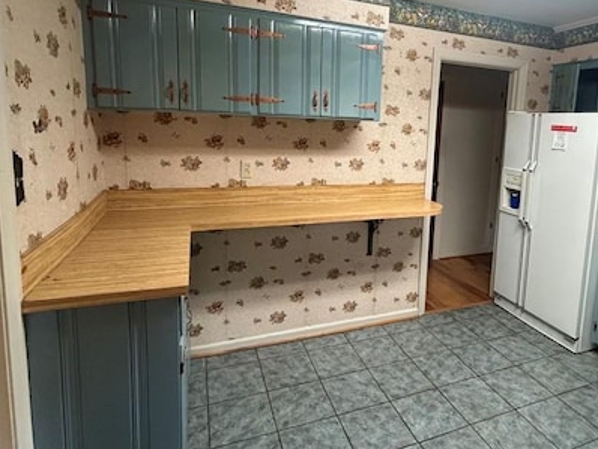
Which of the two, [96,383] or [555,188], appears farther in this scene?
[555,188]

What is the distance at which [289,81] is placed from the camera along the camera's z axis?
214 centimetres

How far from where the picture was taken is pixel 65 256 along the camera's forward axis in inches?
66.5

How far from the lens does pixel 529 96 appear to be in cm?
297

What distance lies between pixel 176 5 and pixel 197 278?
158cm

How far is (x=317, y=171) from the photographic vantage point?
2.60m

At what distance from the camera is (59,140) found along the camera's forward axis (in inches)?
66.2

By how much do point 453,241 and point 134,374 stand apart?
3782mm

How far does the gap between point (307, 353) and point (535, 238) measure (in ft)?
6.24

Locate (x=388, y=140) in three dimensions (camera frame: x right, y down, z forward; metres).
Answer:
(0.67, -0.63, 2.69)

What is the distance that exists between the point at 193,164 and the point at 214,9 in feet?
2.90

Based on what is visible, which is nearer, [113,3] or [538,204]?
[113,3]

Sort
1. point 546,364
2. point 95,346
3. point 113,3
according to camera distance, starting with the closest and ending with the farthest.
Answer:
point 95,346, point 113,3, point 546,364

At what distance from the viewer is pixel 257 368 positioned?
2589 millimetres

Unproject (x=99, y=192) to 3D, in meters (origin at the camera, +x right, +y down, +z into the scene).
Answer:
(-1.02, -0.19, 2.27)

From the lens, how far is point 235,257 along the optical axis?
104 inches

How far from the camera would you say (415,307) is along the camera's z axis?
308cm

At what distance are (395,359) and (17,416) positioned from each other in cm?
192

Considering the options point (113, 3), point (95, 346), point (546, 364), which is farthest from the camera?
point (546, 364)

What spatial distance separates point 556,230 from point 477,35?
1647 millimetres

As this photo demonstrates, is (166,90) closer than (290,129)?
Yes

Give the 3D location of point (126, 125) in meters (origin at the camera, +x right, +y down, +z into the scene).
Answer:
(-0.92, -0.57, 2.29)

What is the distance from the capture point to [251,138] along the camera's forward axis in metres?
2.44
